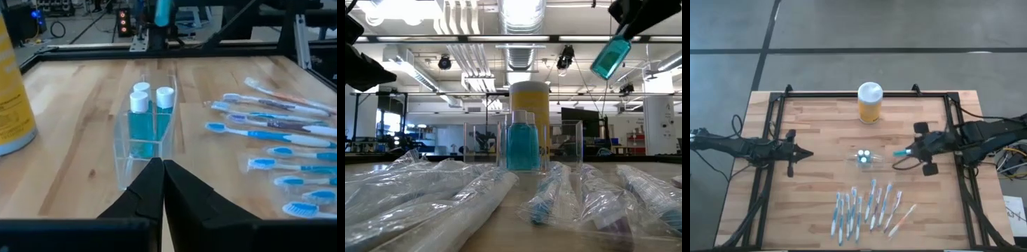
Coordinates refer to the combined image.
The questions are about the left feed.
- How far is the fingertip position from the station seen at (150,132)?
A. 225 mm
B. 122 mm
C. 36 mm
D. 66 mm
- A
